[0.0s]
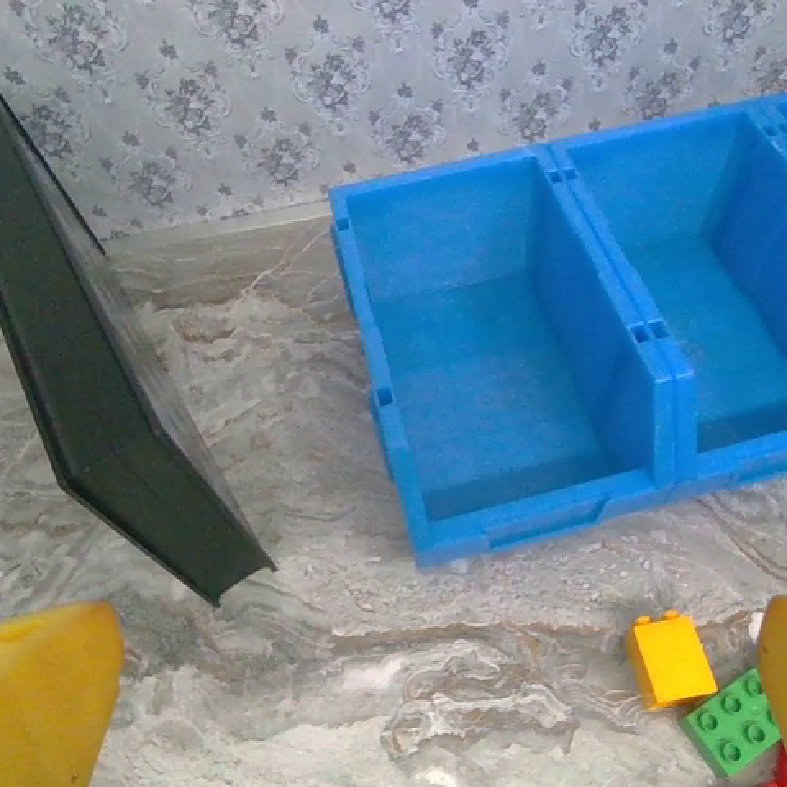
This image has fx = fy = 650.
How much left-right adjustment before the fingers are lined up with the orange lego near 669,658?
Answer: Estimate: 124 mm right.
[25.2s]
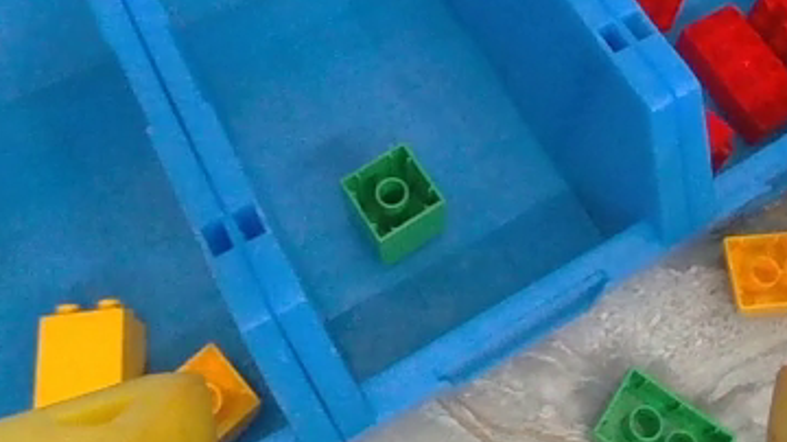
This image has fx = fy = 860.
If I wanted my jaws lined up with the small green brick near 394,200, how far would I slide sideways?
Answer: Looks like 39 mm left.
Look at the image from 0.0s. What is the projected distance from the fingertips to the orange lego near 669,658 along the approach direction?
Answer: Approx. 174 mm.
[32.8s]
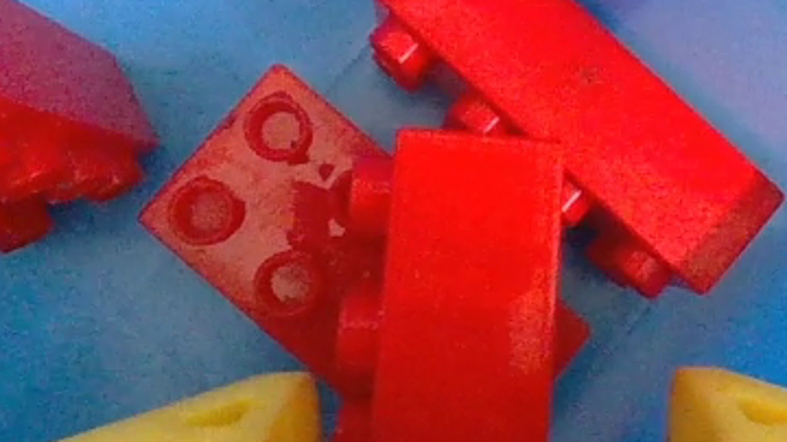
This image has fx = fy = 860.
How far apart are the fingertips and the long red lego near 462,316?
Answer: My estimate: 17 mm.
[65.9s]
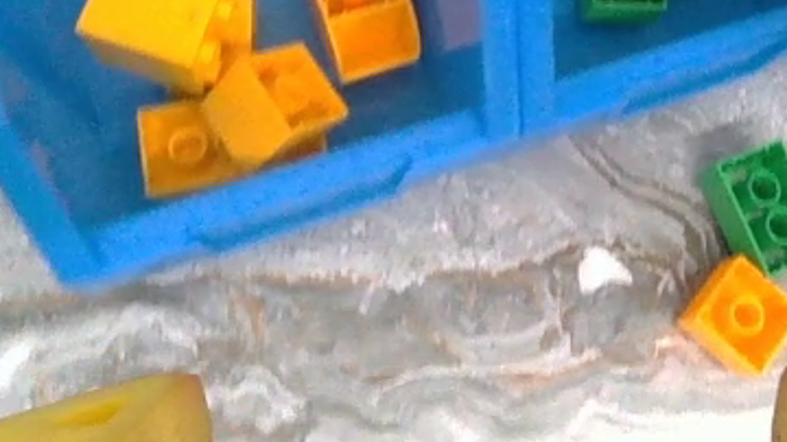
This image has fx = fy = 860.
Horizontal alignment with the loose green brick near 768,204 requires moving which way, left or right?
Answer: Right, I think.
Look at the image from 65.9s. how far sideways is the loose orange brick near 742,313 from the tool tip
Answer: Approximately 97 mm right.
